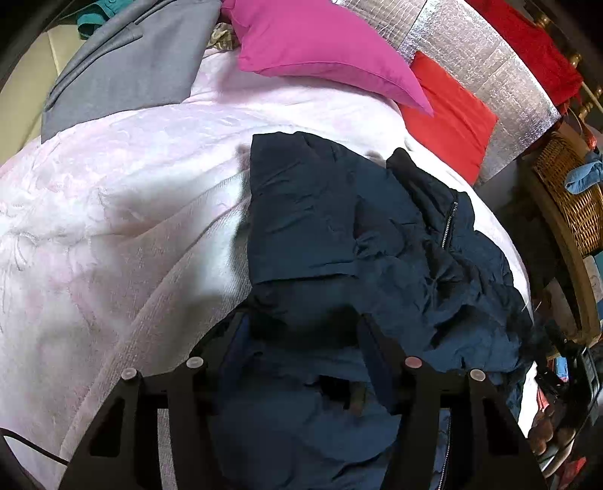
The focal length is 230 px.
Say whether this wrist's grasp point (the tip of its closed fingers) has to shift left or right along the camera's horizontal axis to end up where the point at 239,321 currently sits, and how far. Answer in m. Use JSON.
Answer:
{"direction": "left", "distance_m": 0.027}

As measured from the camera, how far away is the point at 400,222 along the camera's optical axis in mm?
240

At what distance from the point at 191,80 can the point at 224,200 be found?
26.8cm

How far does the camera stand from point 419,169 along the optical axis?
0.276 meters

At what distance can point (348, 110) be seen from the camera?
350 millimetres

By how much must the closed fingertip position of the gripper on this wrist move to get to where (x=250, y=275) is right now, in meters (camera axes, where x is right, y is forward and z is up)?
(-0.029, 0.000, 0.025)

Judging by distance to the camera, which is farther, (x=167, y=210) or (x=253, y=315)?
(x=167, y=210)

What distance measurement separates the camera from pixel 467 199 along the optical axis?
309mm

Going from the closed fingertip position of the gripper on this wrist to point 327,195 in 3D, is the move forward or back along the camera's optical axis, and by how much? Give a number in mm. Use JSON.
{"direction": "forward", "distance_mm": 31}

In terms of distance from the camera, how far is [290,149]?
17.7cm

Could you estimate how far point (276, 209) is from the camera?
0.146m

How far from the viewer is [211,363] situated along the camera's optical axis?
7.0 cm

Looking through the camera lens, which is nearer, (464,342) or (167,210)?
(464,342)

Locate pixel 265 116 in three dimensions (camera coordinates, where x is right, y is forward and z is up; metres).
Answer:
(-0.055, 0.311, 0.222)

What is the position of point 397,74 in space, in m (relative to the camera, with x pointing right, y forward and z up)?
(0.165, 0.278, 0.315)

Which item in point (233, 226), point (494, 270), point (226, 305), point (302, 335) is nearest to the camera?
point (302, 335)

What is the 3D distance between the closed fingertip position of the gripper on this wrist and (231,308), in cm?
4.7

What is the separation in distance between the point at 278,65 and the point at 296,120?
13.2 centimetres

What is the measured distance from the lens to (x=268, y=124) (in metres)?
0.288

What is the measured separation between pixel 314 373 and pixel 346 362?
1.8cm

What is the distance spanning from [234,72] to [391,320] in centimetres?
42.5

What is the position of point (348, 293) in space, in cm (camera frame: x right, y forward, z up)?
(2.7, 12.9, -2.0)

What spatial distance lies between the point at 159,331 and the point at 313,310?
9.3 cm

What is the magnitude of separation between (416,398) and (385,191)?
24.2cm

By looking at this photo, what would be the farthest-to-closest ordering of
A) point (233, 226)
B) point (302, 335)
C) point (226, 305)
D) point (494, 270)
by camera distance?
point (494, 270) > point (233, 226) > point (226, 305) > point (302, 335)

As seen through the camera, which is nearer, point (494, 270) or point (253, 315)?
point (253, 315)

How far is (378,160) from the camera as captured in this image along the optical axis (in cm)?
34.9
